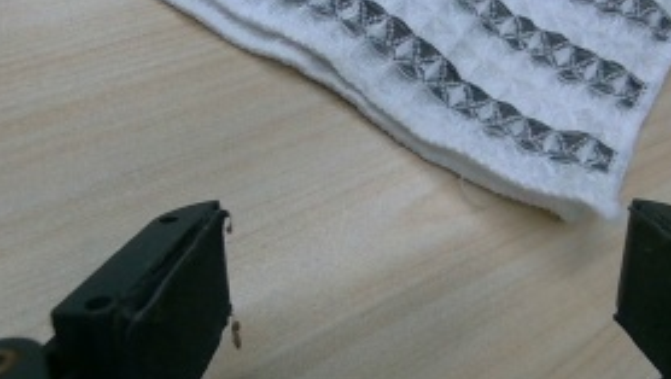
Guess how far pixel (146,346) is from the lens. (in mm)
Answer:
66
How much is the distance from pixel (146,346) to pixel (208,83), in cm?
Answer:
9.2
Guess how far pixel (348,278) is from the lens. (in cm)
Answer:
12.3
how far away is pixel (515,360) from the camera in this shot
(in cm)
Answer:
11.9
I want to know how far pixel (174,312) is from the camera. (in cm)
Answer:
7.4
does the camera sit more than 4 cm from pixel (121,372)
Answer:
Yes.
